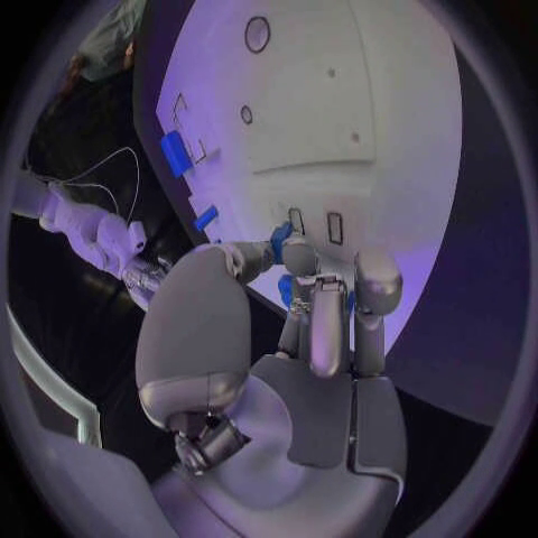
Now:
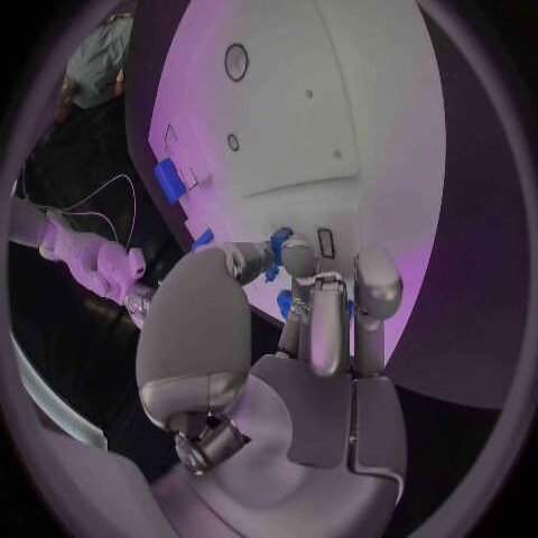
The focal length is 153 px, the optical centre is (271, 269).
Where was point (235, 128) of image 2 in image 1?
[250, 100]
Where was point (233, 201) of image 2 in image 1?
[241, 177]
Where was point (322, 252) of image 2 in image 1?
[330, 237]
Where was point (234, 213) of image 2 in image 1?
[241, 190]
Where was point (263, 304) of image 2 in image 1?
[264, 289]
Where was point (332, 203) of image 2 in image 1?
[344, 187]
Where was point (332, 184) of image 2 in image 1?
[346, 167]
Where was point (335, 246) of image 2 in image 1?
[344, 231]
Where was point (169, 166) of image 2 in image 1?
[176, 138]
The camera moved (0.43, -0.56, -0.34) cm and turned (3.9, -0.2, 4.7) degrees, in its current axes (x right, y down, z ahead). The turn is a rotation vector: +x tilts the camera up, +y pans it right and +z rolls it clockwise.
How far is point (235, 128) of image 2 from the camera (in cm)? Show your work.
Match in image 1: (250, 100)
Lens distortion: too large to triangulate
Depth by eye ≈ 9.7 cm
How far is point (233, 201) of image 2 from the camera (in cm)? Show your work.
Match in image 1: (241, 177)
Lens distortion: too large to triangulate
Depth by eye ≈ 16.1 cm
